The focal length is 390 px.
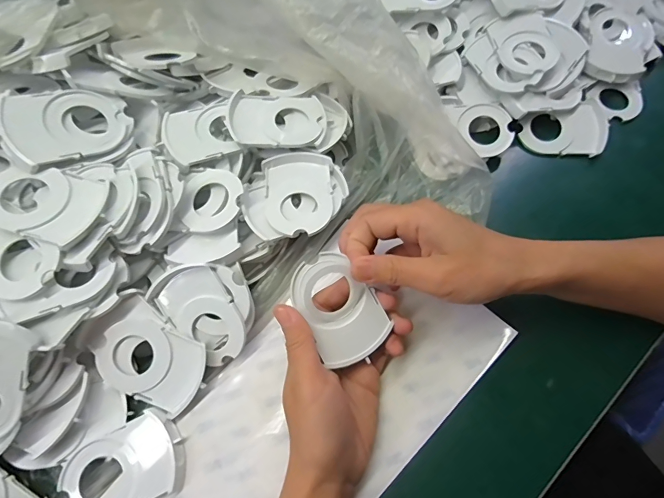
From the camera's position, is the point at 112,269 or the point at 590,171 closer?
the point at 112,269

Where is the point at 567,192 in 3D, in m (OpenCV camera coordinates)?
(0.218, -0.053, 0.350)

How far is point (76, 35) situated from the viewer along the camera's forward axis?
0.342m

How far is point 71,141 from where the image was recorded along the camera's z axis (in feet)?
1.017

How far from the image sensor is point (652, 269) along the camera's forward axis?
0.835 feet

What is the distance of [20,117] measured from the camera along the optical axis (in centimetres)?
30.0

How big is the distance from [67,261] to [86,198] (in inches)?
1.86

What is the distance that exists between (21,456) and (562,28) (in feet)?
1.838

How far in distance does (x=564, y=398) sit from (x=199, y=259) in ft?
0.975

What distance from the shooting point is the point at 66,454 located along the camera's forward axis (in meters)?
0.292

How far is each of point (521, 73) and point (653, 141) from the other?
14.5 cm

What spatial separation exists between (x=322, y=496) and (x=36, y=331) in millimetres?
215

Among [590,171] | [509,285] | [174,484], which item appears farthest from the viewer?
[590,171]

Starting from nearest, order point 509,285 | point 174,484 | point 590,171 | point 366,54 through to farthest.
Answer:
point 509,285, point 174,484, point 366,54, point 590,171

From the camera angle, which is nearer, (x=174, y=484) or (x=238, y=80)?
(x=174, y=484)

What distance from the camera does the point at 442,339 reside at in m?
0.305

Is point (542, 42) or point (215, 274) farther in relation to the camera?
point (542, 42)

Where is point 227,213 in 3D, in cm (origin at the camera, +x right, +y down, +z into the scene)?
(-7.9, -2.7, 30.9)

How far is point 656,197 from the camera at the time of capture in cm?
34.1

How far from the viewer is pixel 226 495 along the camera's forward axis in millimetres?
283

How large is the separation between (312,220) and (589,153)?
271 millimetres

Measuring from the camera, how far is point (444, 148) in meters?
0.329

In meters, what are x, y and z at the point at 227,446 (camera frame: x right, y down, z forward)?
(-0.075, 0.144, 0.293)
